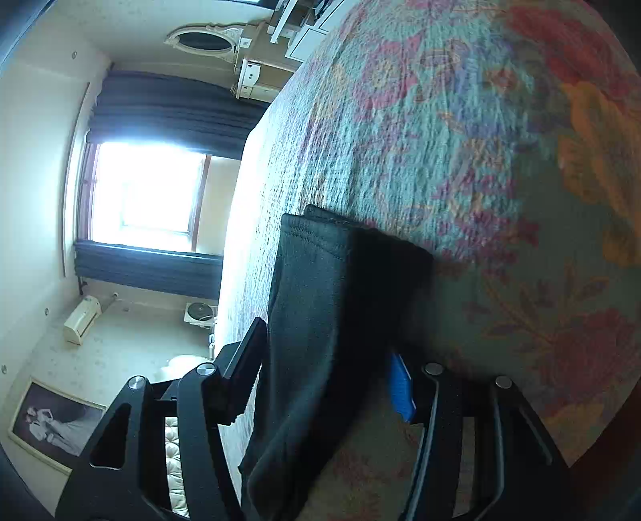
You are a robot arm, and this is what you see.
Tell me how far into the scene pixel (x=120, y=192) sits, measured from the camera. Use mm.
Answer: 2473 mm
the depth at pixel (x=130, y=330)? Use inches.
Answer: 92.6 in
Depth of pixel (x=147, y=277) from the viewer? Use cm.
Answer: 278.1 cm
